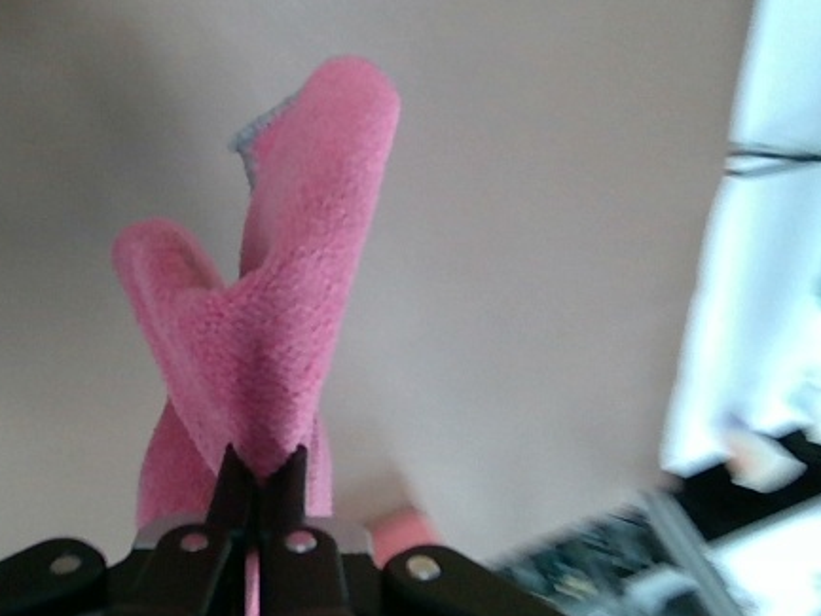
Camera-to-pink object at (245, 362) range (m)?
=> 0.134 m
